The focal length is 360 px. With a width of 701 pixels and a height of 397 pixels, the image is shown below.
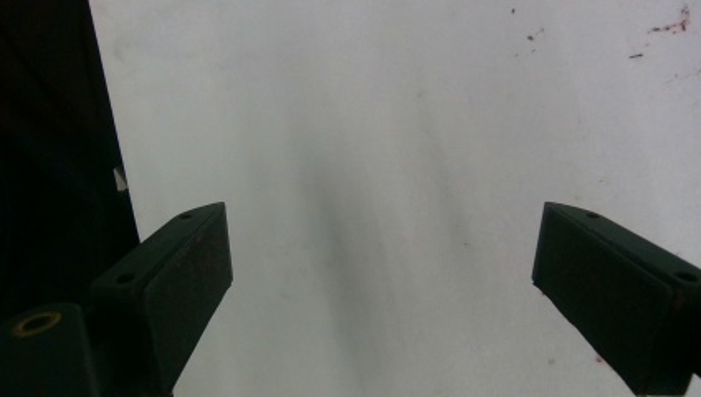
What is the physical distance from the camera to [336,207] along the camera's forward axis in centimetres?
15.6

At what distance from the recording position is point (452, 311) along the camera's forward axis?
0.15 metres

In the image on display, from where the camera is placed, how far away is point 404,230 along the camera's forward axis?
15.3 centimetres

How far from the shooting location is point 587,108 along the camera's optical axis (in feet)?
0.48

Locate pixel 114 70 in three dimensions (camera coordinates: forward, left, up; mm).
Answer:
(167, 110, 60)

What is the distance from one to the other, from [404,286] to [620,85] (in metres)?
0.12

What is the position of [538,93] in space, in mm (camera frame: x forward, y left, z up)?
(147, -78, 43)

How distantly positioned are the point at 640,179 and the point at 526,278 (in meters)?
0.06

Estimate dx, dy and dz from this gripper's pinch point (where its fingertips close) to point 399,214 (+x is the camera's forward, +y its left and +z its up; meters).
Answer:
(0.041, -0.012, 0.000)

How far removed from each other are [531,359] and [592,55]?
0.13 metres

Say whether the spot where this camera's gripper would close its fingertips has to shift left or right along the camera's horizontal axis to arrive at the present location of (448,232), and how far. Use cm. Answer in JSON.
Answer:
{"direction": "right", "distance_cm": 3.3}

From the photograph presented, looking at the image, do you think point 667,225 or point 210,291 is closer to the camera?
point 210,291

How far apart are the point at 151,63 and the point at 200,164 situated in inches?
2.09

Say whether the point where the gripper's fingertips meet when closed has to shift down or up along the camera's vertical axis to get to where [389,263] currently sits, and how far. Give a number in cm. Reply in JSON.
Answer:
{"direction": "down", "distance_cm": 2.1}

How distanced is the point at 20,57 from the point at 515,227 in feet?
1.21

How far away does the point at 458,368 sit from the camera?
150mm

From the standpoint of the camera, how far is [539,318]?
147 mm

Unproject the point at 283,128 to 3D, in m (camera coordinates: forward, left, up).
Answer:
(0.158, 0.029, 0.031)

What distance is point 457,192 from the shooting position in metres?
0.15

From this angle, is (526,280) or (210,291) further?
(526,280)

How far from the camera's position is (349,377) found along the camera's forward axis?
154 millimetres

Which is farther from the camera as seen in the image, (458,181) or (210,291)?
(458,181)

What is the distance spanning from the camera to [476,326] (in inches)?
5.87

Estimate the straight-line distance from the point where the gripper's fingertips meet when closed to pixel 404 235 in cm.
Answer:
4.4

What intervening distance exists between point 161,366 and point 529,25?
0.560 feet
